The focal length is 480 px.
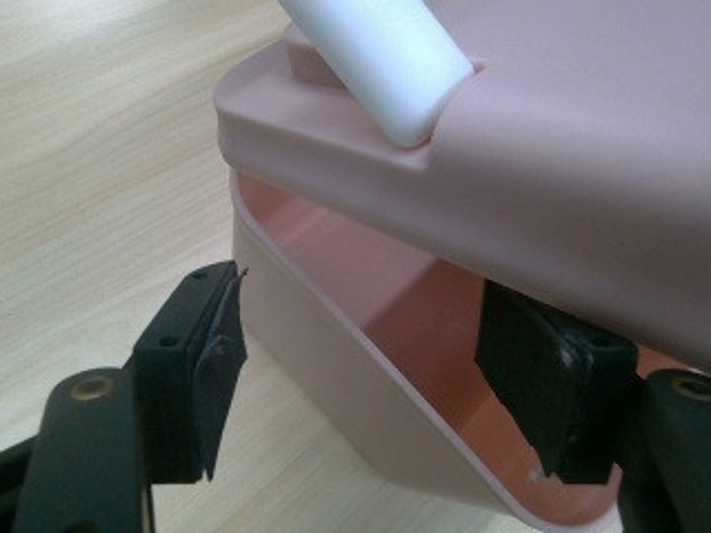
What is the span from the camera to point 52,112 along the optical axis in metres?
0.27

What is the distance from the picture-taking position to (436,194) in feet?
0.31

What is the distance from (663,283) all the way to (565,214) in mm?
15

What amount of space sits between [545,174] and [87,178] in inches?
10.20

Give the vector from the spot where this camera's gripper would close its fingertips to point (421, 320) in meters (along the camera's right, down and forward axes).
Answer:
(0.038, 0.024, 0.171)

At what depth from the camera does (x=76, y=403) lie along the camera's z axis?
61 mm

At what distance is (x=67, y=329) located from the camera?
0.760 ft

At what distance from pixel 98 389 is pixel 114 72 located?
0.947 feet

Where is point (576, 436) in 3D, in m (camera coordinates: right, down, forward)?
(0.033, 0.026, 0.075)

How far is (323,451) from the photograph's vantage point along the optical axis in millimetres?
248

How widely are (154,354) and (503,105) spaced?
2.78 inches

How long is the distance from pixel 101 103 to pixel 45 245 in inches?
3.79

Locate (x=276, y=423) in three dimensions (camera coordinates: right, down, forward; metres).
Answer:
(-0.041, 0.081, 0.246)

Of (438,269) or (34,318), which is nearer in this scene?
(34,318)

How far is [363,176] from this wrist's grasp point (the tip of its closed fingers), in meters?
0.03

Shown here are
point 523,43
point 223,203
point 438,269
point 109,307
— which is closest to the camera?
point 523,43

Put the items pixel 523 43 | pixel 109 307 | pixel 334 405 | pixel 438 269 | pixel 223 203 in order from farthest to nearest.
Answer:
pixel 438 269
pixel 223 203
pixel 109 307
pixel 334 405
pixel 523 43

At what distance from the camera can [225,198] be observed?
28.1 cm

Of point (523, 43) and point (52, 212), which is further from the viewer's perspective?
point (52, 212)

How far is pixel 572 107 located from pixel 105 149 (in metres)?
0.27

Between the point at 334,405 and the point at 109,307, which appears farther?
the point at 109,307

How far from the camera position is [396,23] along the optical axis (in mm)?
86

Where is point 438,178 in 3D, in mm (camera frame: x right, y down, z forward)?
(16, -17, 93)

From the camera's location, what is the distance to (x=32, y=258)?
238mm

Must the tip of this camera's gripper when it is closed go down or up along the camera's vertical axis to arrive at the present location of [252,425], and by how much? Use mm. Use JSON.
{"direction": "down", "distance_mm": 74}

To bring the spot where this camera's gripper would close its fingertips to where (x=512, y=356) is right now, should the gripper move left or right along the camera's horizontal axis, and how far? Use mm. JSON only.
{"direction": "right", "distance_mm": 29}

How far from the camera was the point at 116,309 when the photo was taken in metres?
0.24
